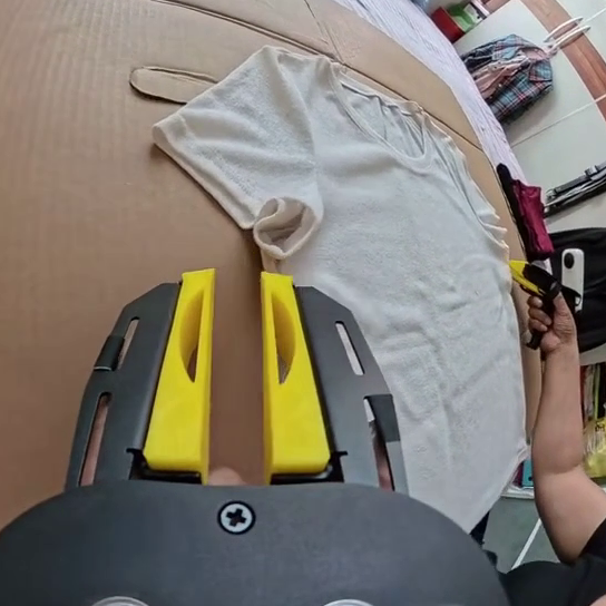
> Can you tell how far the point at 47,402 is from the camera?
15 cm
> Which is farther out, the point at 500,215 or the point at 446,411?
The point at 500,215
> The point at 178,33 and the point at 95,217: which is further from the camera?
The point at 178,33
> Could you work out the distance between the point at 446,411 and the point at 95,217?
47 cm
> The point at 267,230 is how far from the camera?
25 cm
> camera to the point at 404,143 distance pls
51 cm
